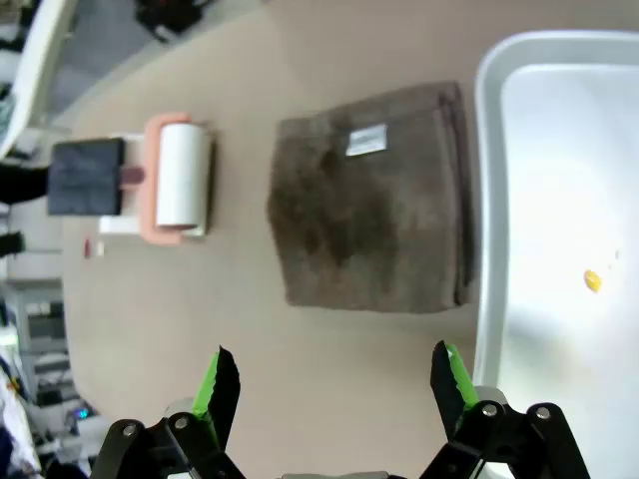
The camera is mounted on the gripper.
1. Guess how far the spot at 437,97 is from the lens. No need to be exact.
about 10 inches
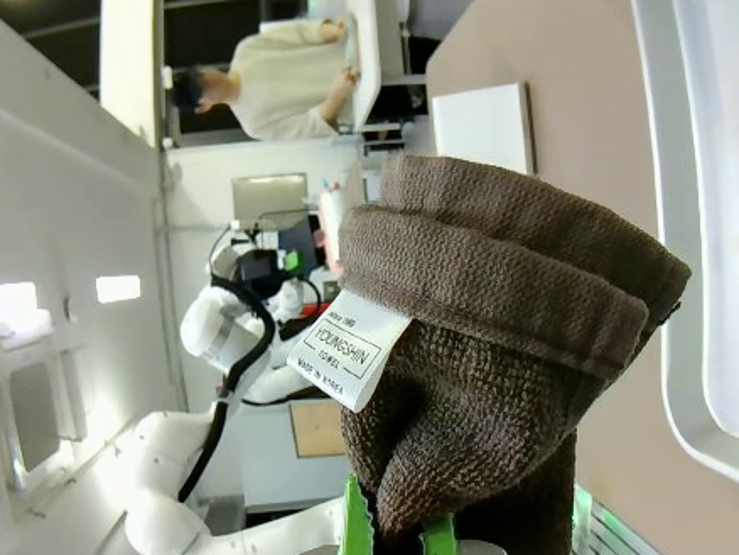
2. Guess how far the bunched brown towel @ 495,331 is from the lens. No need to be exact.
about 5 inches
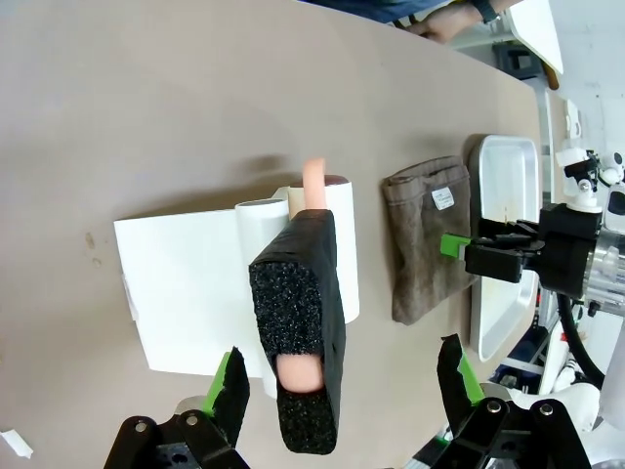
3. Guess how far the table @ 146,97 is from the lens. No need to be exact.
about 8 inches
